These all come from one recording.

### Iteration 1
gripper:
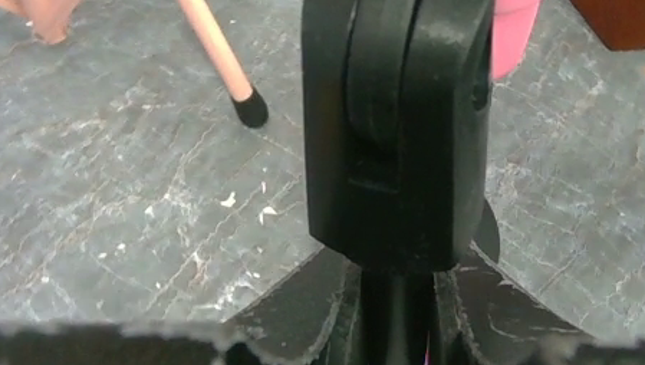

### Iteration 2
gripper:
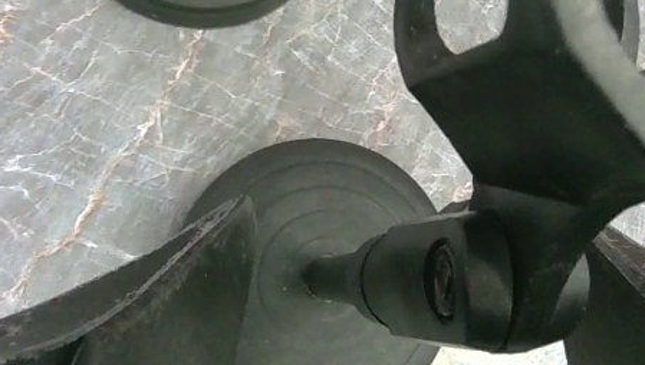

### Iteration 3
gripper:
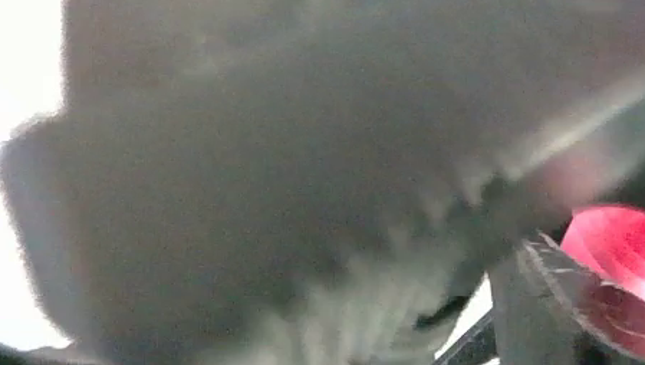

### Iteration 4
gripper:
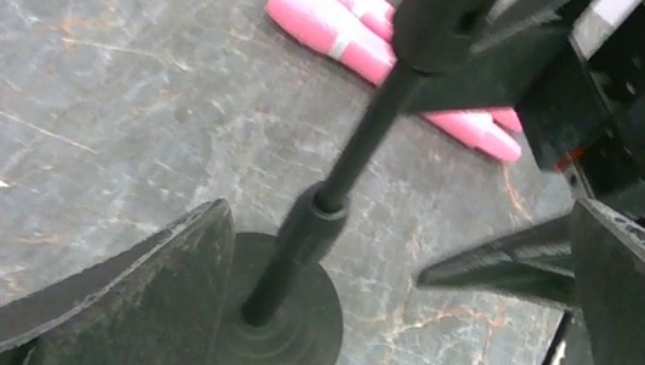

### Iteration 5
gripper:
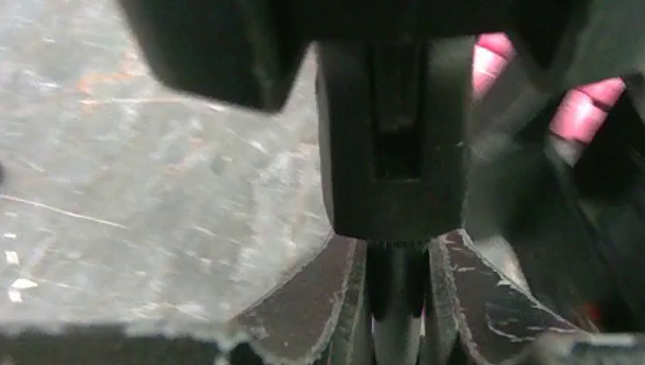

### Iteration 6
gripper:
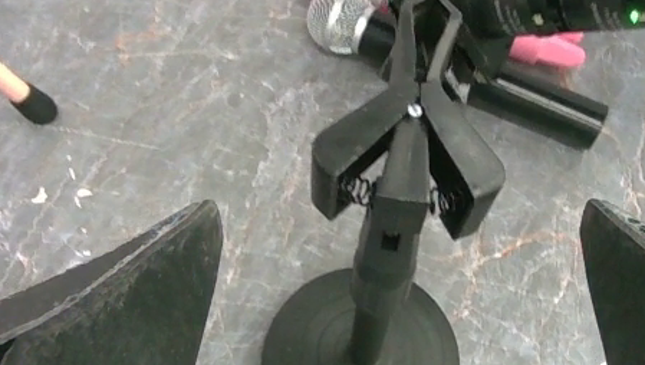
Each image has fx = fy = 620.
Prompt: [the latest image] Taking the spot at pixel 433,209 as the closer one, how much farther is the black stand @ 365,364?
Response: About 161 millimeters.

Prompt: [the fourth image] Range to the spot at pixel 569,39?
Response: About 253 millimeters.

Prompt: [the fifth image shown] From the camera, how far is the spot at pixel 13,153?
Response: About 380 millimeters.

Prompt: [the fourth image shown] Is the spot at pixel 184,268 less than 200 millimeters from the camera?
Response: Yes.

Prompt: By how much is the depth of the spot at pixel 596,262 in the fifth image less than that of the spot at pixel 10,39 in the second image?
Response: 95 millimeters.

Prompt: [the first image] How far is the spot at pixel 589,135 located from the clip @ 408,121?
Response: About 413 millimeters.

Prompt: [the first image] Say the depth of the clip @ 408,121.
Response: About 69 millimeters.

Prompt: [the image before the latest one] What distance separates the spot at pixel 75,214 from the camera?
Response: About 363 millimeters.

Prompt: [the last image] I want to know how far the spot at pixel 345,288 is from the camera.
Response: About 367 millimeters.

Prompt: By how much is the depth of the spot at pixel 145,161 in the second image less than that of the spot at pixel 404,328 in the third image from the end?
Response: 148 millimeters.

